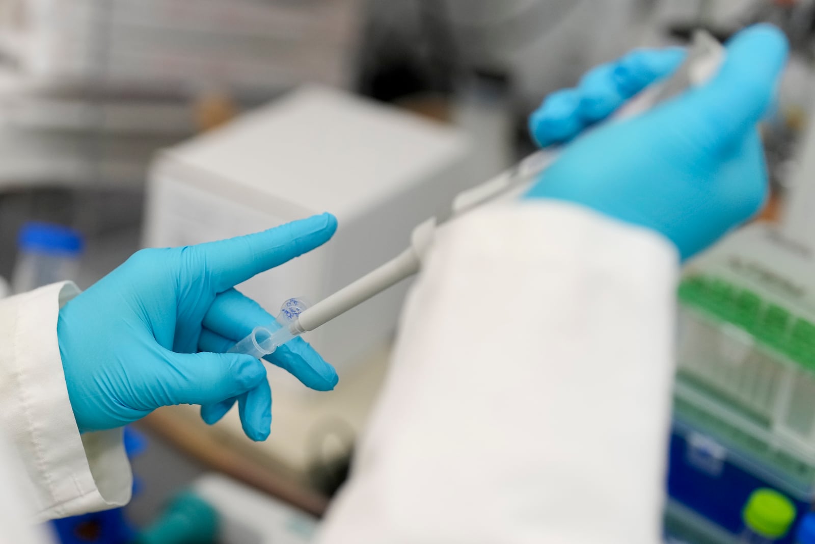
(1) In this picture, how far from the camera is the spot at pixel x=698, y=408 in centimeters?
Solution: 66.3 cm
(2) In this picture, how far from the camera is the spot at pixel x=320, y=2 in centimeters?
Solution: 94.5 cm
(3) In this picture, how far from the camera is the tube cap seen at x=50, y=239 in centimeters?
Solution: 68.7 cm
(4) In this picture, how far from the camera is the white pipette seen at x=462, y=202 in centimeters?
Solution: 47.8 cm
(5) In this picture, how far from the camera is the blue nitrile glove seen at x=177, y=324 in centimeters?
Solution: 51.1 cm
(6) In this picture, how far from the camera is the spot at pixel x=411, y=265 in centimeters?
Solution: 44.8 cm
